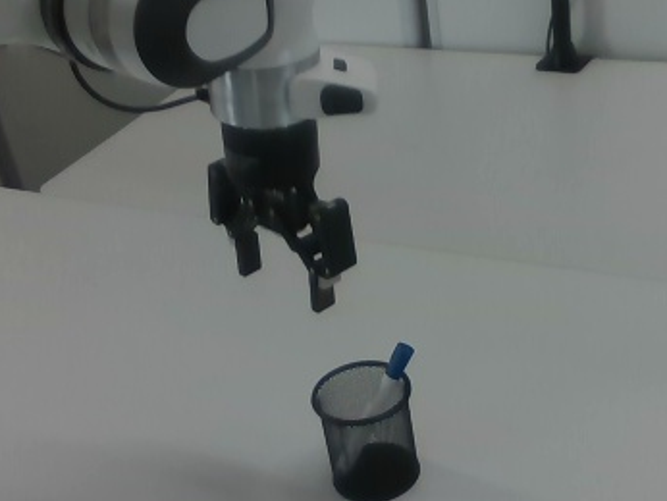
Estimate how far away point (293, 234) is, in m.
0.930
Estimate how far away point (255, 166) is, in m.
0.894
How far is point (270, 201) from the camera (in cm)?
93.7
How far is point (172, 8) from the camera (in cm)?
74.4
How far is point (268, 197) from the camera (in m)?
0.937
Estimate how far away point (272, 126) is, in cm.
88.3
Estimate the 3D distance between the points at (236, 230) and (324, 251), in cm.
11.1
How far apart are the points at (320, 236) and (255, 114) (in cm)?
10.8
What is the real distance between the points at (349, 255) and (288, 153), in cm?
9.6
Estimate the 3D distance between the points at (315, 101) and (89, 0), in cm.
18.1
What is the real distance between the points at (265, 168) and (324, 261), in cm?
8.6
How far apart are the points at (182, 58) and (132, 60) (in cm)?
3.4
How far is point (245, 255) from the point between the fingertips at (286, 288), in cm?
4.7
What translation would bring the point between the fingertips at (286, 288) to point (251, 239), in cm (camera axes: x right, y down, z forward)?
-3.1, -4.2, 1.0
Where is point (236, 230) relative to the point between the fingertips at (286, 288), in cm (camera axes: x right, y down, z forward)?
-4.2, -4.9, -0.8
